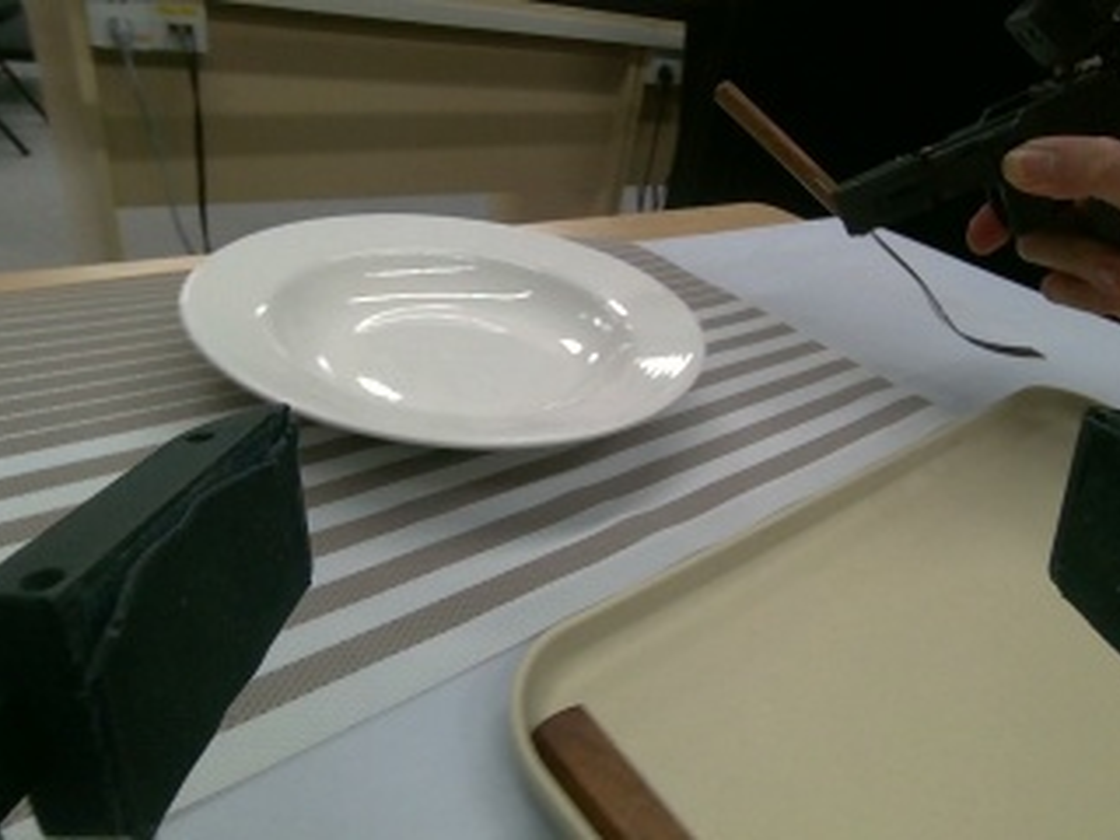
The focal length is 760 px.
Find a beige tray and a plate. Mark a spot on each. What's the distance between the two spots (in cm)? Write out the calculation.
Beige tray: pixel (852, 684), depth ≈ 22.4 cm
Plate: pixel (442, 330), depth ≈ 36.2 cm
Gap across the image ≈ 19.2 cm
Depth gap = 36.2 - 22.4 = 13.8 cm
Distance = √(gap across the image² + depth gap²) = √(19.2² + 13.8²) = 23.6 cm
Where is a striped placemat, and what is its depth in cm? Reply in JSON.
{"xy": [22, 386], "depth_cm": 28.1}
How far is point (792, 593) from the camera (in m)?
0.253
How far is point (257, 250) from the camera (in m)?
0.337
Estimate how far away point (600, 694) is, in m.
0.205
